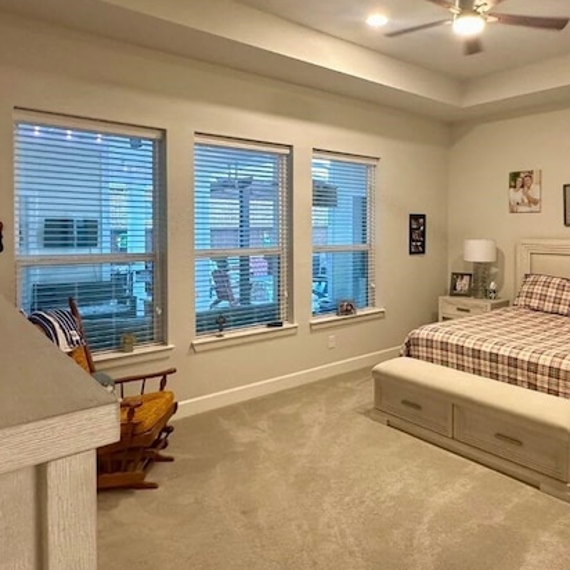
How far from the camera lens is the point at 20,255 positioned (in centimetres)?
323

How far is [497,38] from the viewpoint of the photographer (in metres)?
3.58

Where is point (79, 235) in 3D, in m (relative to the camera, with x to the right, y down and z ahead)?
(-1.32, -0.34, 3.42)

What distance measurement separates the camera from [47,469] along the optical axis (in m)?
0.64

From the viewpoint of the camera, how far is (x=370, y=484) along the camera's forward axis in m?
2.77

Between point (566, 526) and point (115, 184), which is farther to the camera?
point (115, 184)

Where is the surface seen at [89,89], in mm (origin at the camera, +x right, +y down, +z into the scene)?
(-1237, -1259, 3257)

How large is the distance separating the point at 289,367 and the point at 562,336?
2182 millimetres

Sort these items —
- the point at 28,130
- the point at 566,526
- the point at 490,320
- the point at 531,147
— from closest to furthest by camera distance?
the point at 566,526
the point at 28,130
the point at 490,320
the point at 531,147

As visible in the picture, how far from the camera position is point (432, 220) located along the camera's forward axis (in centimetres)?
539

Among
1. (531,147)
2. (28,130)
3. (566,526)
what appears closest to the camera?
(566,526)

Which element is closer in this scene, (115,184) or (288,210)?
(115,184)

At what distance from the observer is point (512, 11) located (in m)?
3.14

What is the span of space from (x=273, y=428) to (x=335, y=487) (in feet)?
2.89

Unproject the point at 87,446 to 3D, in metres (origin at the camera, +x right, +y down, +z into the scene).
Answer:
(-0.24, 0.20, 0.68)

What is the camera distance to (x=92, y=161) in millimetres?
3400

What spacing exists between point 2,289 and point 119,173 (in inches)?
39.8

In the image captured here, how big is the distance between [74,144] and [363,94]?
2465 millimetres

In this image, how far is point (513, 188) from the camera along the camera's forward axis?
489 centimetres

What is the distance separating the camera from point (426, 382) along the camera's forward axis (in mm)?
3206

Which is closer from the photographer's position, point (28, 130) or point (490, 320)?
point (28, 130)

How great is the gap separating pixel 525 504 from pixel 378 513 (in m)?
0.75

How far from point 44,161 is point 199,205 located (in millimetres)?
1056
